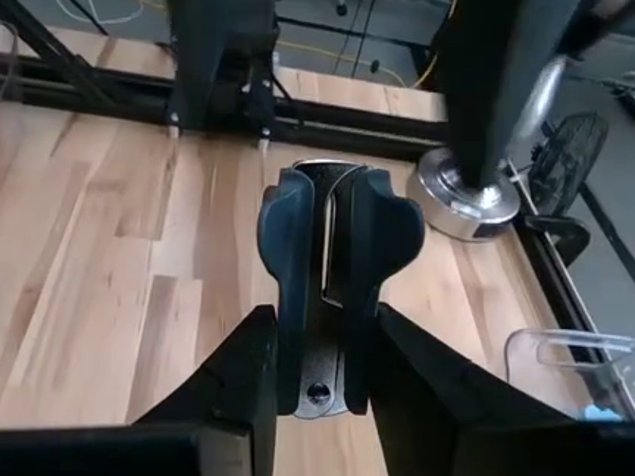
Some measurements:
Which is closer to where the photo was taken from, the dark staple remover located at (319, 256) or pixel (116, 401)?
The dark staple remover located at (319, 256)

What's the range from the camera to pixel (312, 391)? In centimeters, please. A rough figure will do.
10cm

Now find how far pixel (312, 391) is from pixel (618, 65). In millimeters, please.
4239mm

